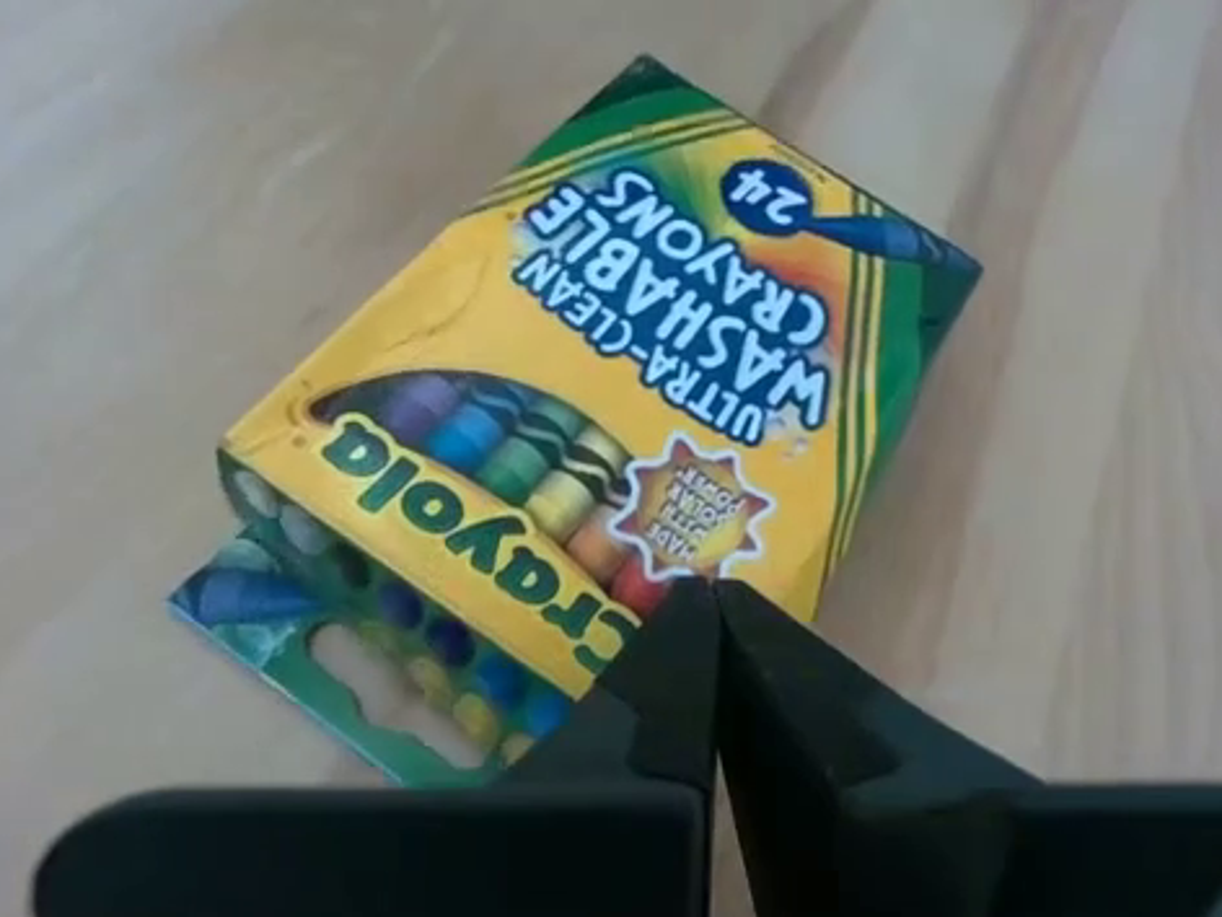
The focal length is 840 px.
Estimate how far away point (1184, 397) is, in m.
0.163
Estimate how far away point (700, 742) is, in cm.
6.6
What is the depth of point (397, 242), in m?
0.155
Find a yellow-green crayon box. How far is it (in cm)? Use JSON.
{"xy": [594, 418], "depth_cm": 12.1}
